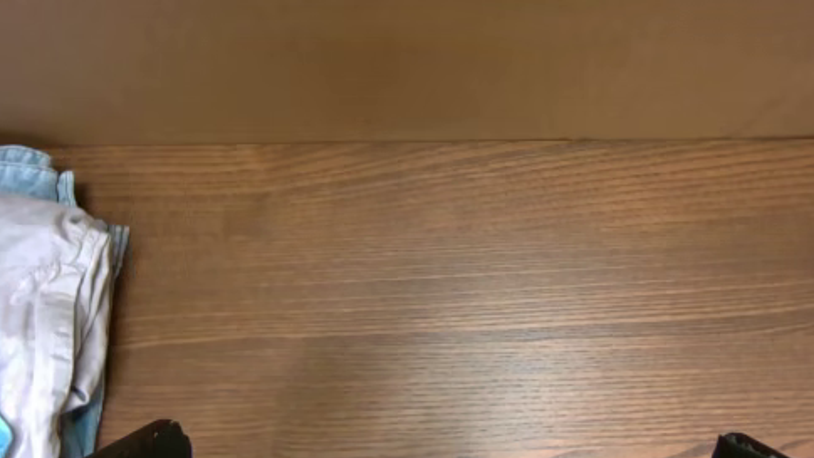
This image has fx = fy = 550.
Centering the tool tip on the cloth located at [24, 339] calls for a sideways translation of 251 mm left.
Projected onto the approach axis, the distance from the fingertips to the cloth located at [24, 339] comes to 191 mm.
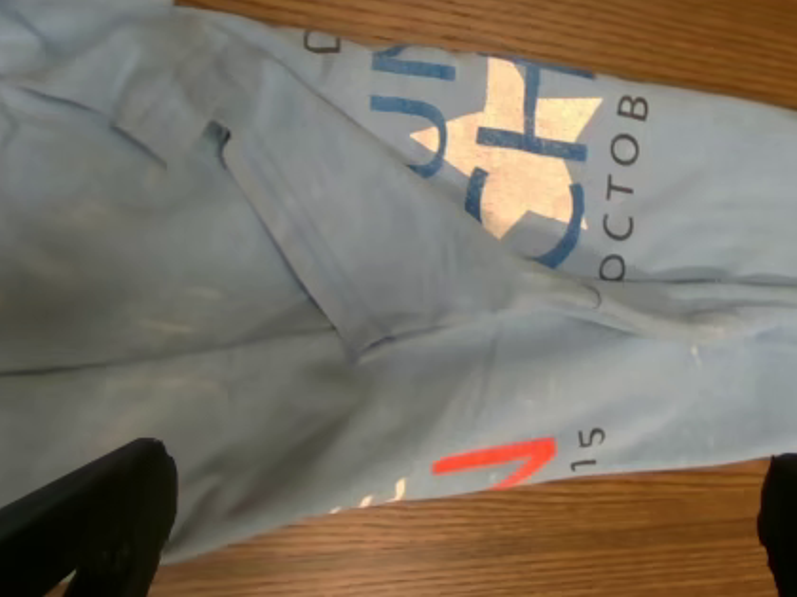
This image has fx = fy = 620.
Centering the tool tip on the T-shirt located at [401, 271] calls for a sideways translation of 28 mm left.
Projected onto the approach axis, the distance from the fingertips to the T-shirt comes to 149 mm.
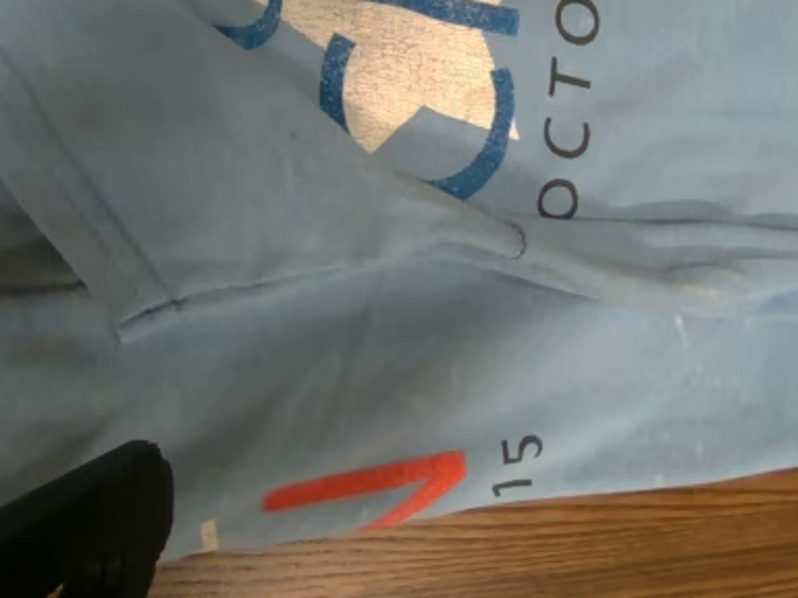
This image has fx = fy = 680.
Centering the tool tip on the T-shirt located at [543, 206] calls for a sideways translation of 15 mm right.
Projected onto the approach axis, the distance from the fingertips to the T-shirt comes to 123 mm.
